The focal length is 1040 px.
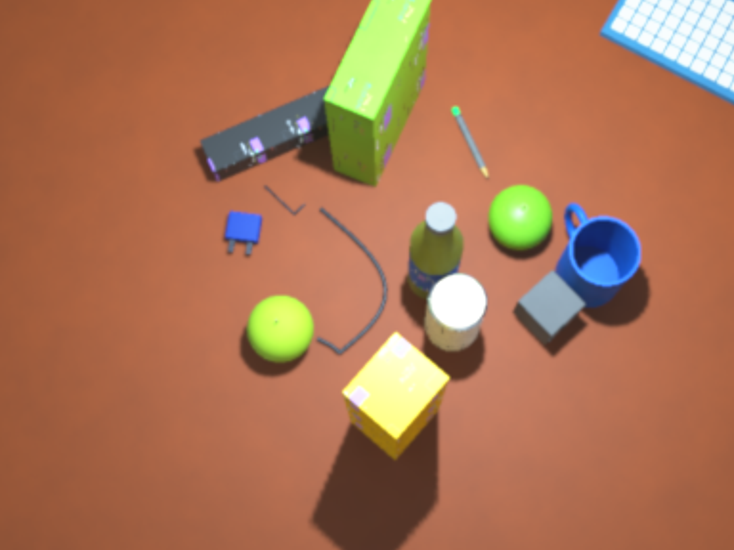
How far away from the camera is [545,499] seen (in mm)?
1201

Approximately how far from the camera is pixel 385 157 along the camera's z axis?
1.283 metres

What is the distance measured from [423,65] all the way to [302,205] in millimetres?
226

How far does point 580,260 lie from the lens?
127.4 centimetres

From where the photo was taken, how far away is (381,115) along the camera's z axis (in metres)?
1.144

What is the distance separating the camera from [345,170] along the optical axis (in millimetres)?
1302

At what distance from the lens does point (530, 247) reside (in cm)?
124.8

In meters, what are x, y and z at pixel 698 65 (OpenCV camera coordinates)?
(0.425, -0.268, 1.326)

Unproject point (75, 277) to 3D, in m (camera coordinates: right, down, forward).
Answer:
(-0.357, 0.004, 1.286)

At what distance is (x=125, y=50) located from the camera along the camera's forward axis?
4.480ft

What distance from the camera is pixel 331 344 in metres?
1.251
